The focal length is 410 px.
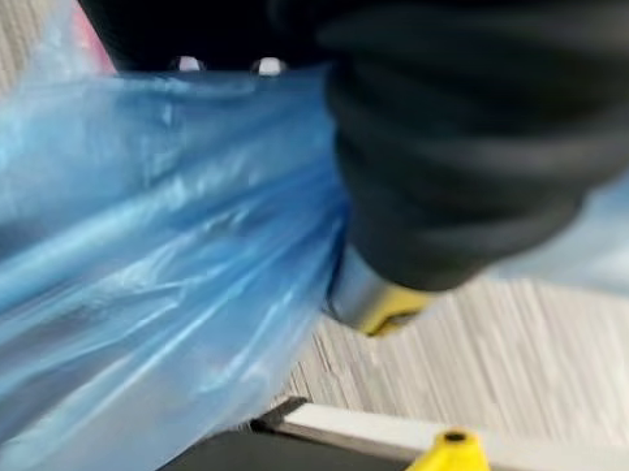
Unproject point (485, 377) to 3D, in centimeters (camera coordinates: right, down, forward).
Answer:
(41.7, 35.1, 101.6)

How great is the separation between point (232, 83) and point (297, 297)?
5.4 centimetres

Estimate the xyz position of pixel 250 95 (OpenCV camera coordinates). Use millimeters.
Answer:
(-15, -33, 96)

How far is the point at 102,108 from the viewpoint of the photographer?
0.097 m

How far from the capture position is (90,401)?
0.310 feet

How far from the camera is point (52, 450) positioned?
0.105m

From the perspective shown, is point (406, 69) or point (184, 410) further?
point (184, 410)

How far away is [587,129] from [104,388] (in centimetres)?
10.3

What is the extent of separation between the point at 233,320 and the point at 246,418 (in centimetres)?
3.6

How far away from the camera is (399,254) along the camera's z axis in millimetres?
78

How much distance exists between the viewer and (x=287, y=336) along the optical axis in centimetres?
10.4

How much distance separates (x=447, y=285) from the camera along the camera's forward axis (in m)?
0.086

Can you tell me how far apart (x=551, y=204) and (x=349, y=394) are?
2.625 feet

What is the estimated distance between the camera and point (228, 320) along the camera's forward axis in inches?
3.75

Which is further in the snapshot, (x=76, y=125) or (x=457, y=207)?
(x=76, y=125)

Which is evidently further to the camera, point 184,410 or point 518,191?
point 184,410

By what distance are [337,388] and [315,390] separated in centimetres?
5.1

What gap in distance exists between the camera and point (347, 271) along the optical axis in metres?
0.099

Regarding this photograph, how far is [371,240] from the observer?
0.081m

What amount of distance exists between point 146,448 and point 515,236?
10.0 cm

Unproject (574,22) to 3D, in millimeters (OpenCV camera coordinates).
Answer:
(29, -24, 47)
